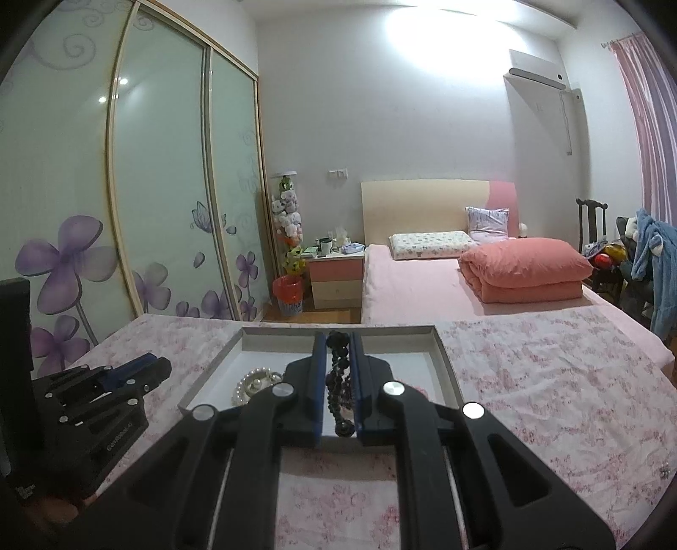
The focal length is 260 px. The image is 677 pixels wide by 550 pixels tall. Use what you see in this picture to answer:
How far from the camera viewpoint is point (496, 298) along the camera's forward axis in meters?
1.07

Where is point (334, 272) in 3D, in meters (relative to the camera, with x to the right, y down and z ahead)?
(-0.019, -0.028, 2.085)

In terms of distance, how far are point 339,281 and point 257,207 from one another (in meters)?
0.95

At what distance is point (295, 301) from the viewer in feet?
6.90

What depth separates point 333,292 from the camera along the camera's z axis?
2143mm

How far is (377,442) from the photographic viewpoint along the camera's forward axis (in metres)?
0.07

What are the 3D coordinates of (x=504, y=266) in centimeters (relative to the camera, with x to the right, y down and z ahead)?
(77.3, -4.6, 102.1)

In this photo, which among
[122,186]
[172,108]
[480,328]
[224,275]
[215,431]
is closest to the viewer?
[215,431]

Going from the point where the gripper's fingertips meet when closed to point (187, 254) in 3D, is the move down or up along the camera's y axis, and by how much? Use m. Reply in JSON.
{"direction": "up", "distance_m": 0.155}

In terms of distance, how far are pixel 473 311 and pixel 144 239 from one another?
1537mm

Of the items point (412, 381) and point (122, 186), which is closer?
point (412, 381)

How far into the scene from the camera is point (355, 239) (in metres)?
2.31

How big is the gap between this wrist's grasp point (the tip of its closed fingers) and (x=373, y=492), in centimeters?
16.7

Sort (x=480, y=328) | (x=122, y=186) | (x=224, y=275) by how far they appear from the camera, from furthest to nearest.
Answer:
(x=224, y=275)
(x=122, y=186)
(x=480, y=328)

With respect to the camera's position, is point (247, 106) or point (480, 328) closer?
point (480, 328)

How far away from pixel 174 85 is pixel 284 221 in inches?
56.01

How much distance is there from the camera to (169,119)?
3.283ft

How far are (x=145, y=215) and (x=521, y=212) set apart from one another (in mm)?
2876

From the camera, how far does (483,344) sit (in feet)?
1.19

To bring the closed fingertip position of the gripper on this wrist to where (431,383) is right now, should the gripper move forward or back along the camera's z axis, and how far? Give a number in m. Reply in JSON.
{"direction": "forward", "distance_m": 0.173}

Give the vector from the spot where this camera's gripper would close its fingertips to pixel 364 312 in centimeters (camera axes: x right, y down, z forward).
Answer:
(12.6, 13.3, 109.2)

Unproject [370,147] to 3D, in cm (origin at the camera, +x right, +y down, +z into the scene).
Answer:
(28.7, -111.4, 204.8)

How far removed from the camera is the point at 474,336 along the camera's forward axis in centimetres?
38.6

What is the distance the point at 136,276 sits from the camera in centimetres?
89.4

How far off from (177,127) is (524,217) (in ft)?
9.44

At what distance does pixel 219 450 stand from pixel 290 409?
27mm

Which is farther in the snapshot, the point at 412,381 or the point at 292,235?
the point at 292,235
